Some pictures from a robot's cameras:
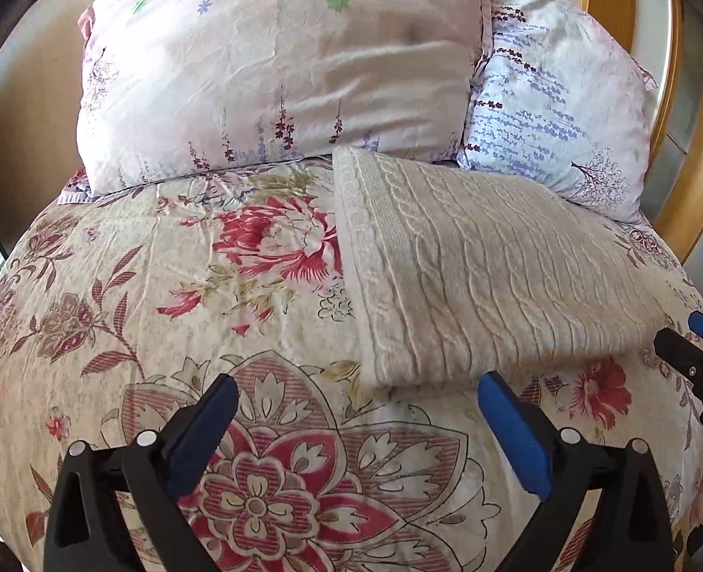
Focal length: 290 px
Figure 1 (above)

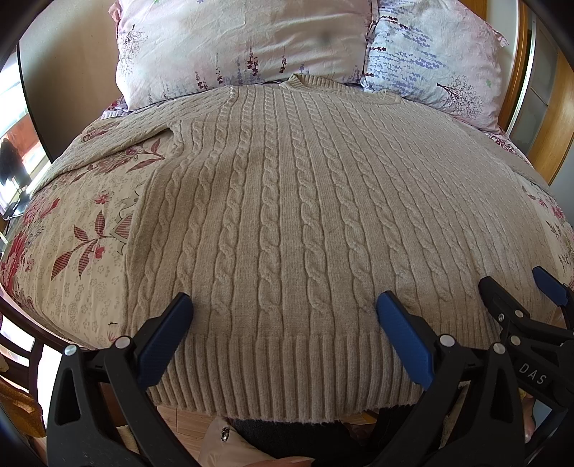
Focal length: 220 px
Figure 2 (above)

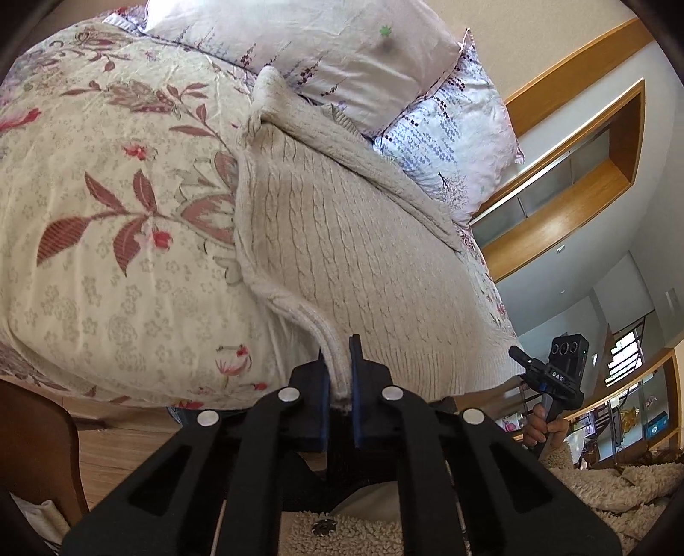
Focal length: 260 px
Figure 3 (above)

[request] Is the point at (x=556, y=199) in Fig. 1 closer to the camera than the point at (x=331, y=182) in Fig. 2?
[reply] no
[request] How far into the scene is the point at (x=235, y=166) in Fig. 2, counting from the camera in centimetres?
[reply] 17.4 cm
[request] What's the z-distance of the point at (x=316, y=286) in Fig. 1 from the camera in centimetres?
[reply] 18.7 cm
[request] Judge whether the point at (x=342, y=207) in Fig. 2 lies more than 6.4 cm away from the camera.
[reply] yes
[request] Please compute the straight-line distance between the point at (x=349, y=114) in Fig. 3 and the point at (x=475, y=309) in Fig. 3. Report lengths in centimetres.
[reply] 42.3 cm
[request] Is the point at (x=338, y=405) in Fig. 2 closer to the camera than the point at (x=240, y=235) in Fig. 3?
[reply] yes
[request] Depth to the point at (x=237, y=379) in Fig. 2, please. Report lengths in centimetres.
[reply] 8.8 cm
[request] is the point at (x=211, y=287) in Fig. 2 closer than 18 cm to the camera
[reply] yes
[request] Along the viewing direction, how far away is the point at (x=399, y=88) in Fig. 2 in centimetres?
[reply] 33.3 cm
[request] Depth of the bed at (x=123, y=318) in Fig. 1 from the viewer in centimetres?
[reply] 16.0 cm
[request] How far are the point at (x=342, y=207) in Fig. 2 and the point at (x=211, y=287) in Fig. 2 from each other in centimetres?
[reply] 9.9 cm
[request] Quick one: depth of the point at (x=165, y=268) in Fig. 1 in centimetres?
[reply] 19.3 cm
